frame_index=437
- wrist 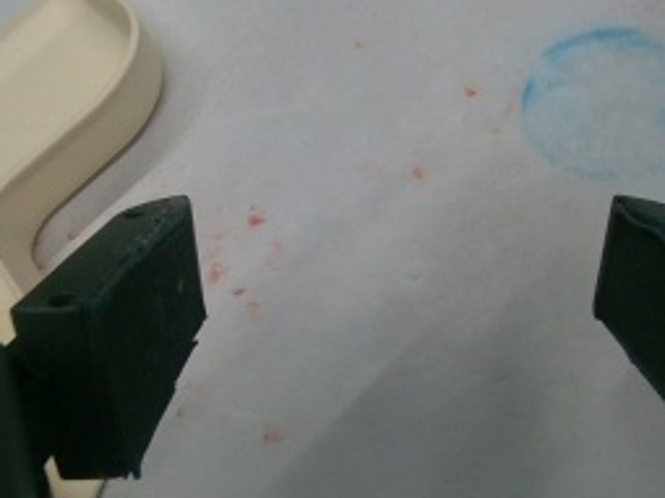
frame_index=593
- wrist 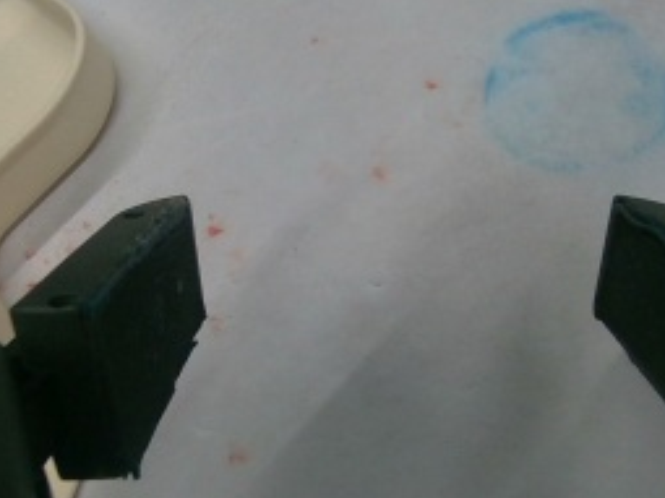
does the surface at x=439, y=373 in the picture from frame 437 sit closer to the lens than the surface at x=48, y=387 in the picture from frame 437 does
No.
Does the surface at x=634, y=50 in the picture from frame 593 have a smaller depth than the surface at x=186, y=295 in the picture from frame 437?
No.
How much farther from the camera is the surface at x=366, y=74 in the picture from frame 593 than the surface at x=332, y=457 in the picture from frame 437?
3.8 centimeters.
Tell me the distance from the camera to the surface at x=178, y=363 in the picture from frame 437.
About 9.8 centimeters.
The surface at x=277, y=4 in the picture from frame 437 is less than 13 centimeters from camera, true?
No.
